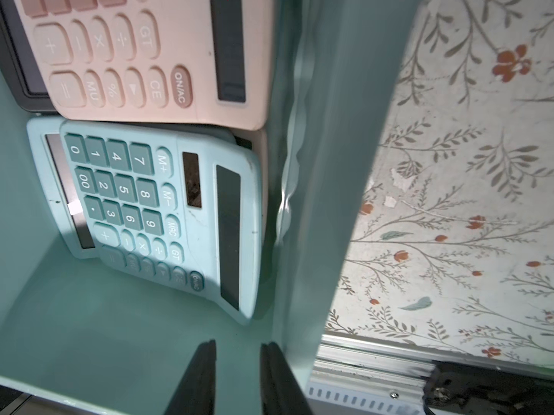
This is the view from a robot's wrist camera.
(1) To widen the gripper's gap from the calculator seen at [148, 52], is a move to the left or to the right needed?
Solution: Right
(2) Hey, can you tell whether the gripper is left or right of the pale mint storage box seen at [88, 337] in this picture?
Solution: Right
